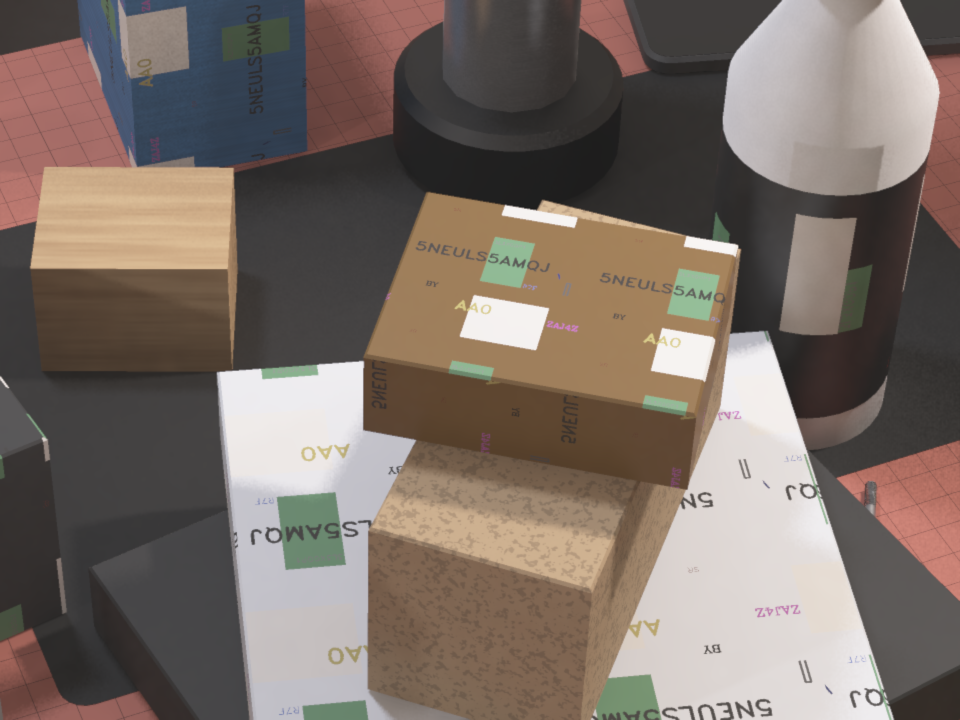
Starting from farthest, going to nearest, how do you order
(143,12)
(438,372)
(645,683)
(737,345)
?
(143,12), (737,345), (645,683), (438,372)

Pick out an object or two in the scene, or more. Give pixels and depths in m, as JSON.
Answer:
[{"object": "block", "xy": [135, 269], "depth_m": 0.886}]

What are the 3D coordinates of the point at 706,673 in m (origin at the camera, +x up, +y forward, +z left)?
(-0.087, 0.754, -0.063)

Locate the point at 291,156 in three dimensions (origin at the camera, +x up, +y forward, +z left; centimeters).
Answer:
(7.6, 100.5, 7.0)

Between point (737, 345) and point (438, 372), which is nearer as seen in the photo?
point (438, 372)

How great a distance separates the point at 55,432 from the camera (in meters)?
0.895

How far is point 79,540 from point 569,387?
0.739 feet

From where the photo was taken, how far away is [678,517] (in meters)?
0.797

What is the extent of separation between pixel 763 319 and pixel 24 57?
33.8 centimetres

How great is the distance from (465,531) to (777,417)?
162 millimetres

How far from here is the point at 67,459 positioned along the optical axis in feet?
2.908

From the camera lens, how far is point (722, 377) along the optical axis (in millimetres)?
819

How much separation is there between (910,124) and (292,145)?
0.894 feet

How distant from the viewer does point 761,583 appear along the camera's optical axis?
77.9cm

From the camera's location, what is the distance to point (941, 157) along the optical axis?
101.7 cm

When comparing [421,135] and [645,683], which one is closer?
[645,683]

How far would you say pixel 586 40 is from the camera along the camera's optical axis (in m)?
1.004

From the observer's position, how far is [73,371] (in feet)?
3.008
